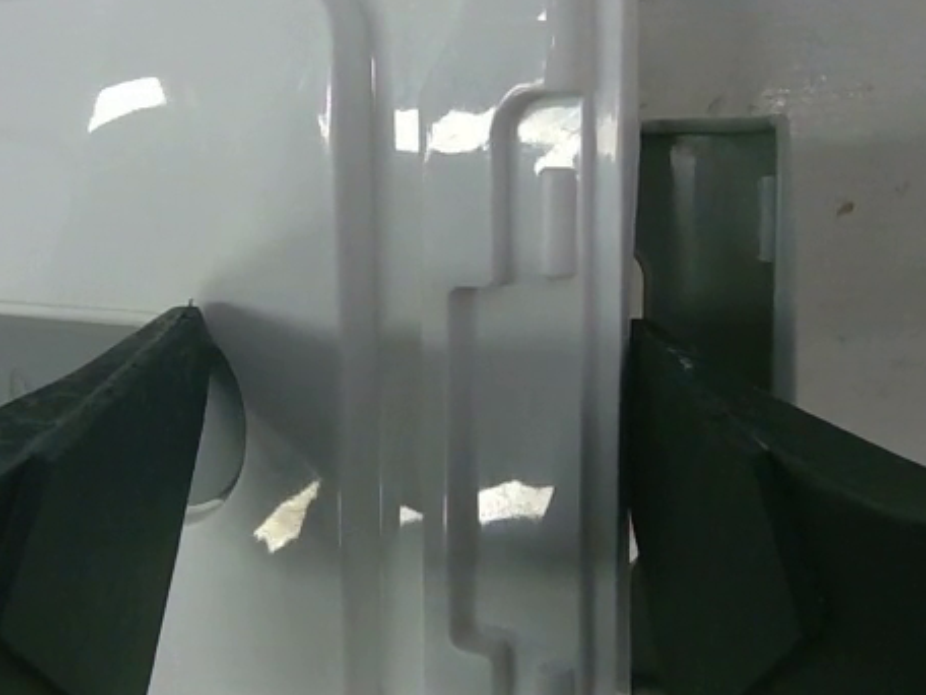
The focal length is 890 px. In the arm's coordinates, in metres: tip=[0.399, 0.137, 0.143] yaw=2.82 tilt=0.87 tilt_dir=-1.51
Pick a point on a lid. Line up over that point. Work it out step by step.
Lid: at (118, 59)
Where the gripper would land: (408, 330)
Gap right in the picture ≈ -0.046 m
Gap up in the picture ≈ 0.046 m
Picture right, in the arm's axes = (cos(yaw), sin(yaw)) = (cos(2.82), sin(2.82)) = (-0.949, 0.316)
Picture up, in the arm's axes = (-sin(yaw), cos(yaw)) = (-0.316, -0.949)
Move = gap right × picture right + gap up × picture up = -0.046 × (-0.949, 0.316) + 0.046 × (-0.316, -0.949) = (0.029, -0.058) m
Target = tip + move = (0.399, 0.137) + (0.029, -0.058) = (0.428, 0.079) m
Distance to move = √(0.029² + (-0.058)²) = 0.065 m
Lined up before the move (within 0.02 m)? 0.065 ≥ 0.02, so no
